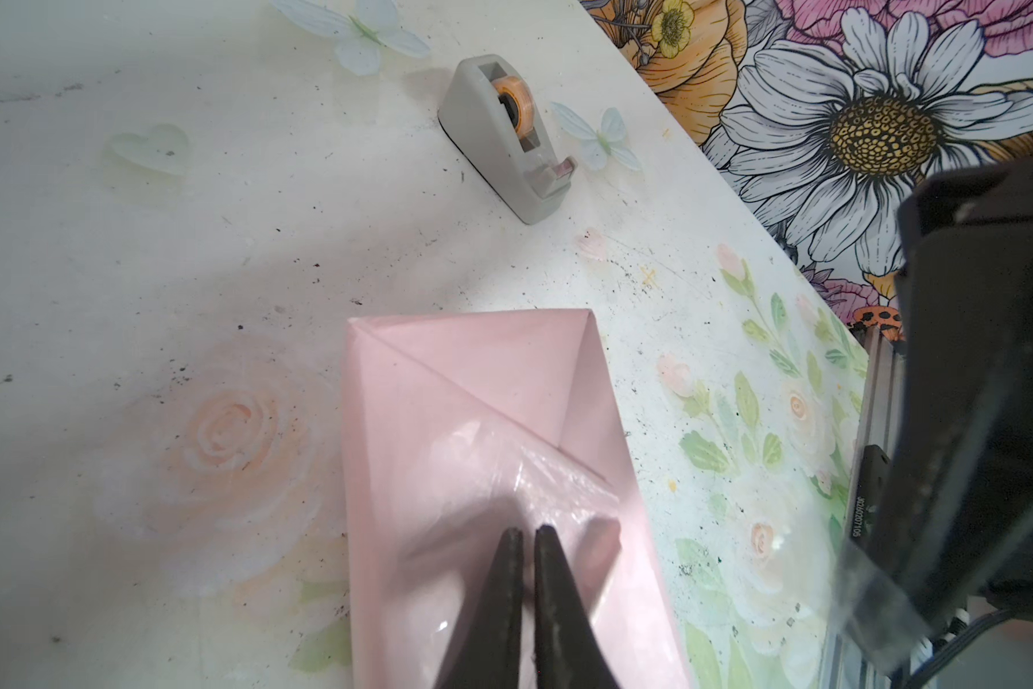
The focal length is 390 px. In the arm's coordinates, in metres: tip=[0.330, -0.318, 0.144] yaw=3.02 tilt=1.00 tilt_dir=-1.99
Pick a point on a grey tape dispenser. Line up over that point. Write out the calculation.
Grey tape dispenser: pixel (505, 136)
Spot straight below the gripper: (420, 550)
Offset right in the image ≈ 0.024 m
Offset up in the image ≈ 0.259 m
Image right, in the arm's axes = (cos(yaw), sin(yaw)) = (cos(3.02), sin(3.02)) = (-0.993, 0.121)
Image up, in the arm's axes = (-sin(yaw), cos(yaw)) = (-0.121, -0.993)
Move = offset right · image right + offset up · image up = 0.024 · (-0.993, 0.121) + 0.259 · (-0.121, -0.993) = (-0.055, -0.254) m
Target = tip + move = (0.330, -0.318) + (-0.055, -0.254) = (0.275, -0.572) m
Distance to move = √((-0.055)² + (-0.254)²) = 0.260 m
Lined up before the move (within 0.02 m)? 0.260 ≥ 0.02, so no
